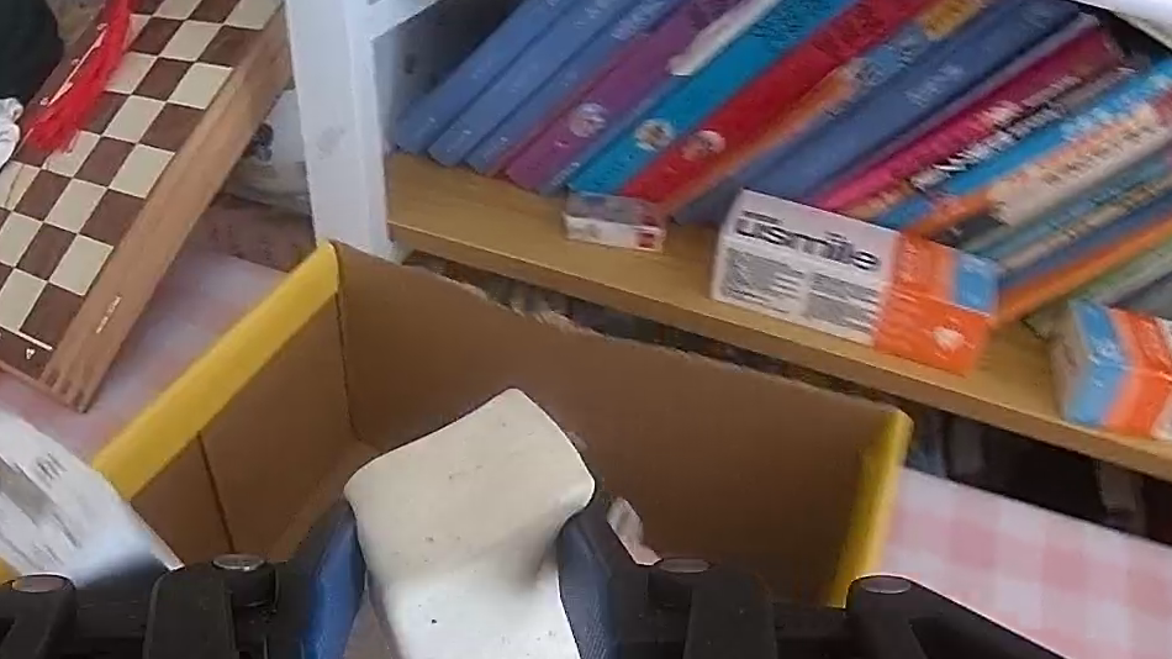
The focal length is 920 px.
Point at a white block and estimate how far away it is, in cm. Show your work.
Position in the image: (469, 552)
Endpoints: (383, 614), (571, 516)
Apparent size = √((571 − 383)² + (614 − 516)²) = 212 px
Real size ≈ 3.2 cm
Distance = focal length × real size ÷ apparent size = 920 × 3.2 ÷ 212 = 13.9 cm
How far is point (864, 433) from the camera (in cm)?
29.9
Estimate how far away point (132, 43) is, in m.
0.540
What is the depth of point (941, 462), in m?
0.505
